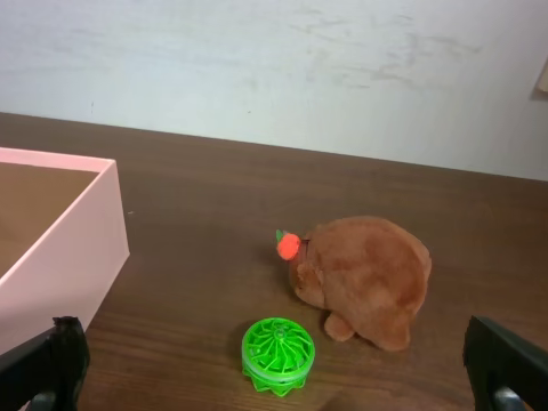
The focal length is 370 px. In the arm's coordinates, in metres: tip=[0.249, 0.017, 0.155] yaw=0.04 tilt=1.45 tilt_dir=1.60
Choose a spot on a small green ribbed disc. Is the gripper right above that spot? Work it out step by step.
Small green ribbed disc: pixel (277, 347)
Spot straight below the gripper: below the image
Offset right in the image ≈ 0.020 m
Offset up in the image ≈ 0.103 m
Image right, in the arm's axes = (cos(yaw), sin(yaw)) = (cos(0.04), sin(0.04)) = (0.999, 0.040)
Image up, in the arm's axes = (-sin(yaw), cos(yaw)) = (-0.040, 0.999)
Move = offset right · image right + offset up · image up = 0.020 · (0.999, 0.040) + 0.103 · (-0.040, 0.999) = (0.016, 0.104) m
Goal = tip + move = (0.249, 0.017) + (0.016, 0.104) = (0.265, 0.121) m
Length of the move = √(0.016² + 0.104²) = 0.105 m
Lined up (within 0.02 m)? 0.105 ≥ 0.02, so no
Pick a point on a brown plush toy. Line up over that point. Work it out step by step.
Brown plush toy: pixel (359, 260)
Spot straight below the gripper: below the image
Offset right in the image ≈ 0.077 m
Offset up in the image ≈ 0.152 m
Image right, in the arm's axes = (cos(yaw), sin(yaw)) = (cos(0.04), sin(0.04)) = (0.999, 0.040)
Image up, in the arm's axes = (-sin(yaw), cos(yaw)) = (-0.040, 0.999)
Move = offset right · image right + offset up · image up = 0.077 · (0.999, 0.040) + 0.152 · (-0.040, 0.999) = (0.071, 0.155) m
Goal = tip + move = (0.249, 0.017) + (0.071, 0.155) = (0.320, 0.172) m
Length of the move = √(0.071² + 0.155²) = 0.170 m
Lined up to begin with (within 0.02 m)? 0.170 ≥ 0.02, so no
